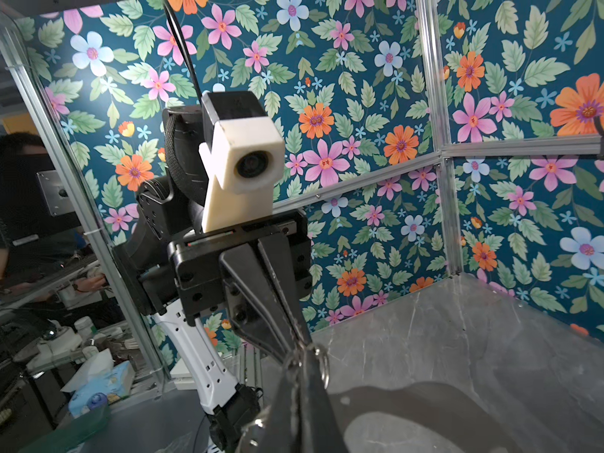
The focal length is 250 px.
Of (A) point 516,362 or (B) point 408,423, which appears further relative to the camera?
(A) point 516,362

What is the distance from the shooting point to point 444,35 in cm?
70.4

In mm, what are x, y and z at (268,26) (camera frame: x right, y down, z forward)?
(-88, -500, 659)

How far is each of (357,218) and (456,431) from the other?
0.53m

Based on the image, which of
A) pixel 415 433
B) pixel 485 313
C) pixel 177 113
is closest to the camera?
pixel 177 113

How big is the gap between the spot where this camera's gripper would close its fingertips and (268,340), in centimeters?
6.5

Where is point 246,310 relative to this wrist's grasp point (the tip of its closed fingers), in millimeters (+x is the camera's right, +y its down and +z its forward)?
(-36, 6, 78)

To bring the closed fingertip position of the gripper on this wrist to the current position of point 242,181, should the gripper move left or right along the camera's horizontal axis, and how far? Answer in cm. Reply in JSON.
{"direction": "left", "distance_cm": 3.0}

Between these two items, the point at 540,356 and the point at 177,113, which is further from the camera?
the point at 540,356

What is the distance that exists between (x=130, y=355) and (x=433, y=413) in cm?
92.1

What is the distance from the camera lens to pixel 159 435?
61.3 centimetres

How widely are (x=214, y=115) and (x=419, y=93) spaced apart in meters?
0.84

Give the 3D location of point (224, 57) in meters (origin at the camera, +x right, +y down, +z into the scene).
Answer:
(-0.203, -0.418, 0.653)

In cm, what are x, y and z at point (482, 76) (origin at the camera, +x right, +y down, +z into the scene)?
(45.5, -35.8, 63.6)

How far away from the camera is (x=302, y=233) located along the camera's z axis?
20.6 cm

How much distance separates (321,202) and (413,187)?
0.32 m

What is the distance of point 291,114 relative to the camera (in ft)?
2.35

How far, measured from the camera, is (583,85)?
0.46m

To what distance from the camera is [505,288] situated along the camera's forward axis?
760 millimetres

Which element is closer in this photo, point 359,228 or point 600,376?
point 600,376

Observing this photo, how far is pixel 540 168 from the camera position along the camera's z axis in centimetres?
57.6

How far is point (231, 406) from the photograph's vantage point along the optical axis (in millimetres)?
476

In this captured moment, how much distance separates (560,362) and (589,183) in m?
0.34

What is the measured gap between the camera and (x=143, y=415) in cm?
68.1

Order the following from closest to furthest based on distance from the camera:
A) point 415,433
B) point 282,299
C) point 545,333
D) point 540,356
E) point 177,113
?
point 282,299 → point 177,113 → point 415,433 → point 540,356 → point 545,333

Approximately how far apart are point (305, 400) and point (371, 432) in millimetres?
561

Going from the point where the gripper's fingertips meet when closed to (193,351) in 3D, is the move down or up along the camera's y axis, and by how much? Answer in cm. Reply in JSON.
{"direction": "down", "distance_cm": 16.1}
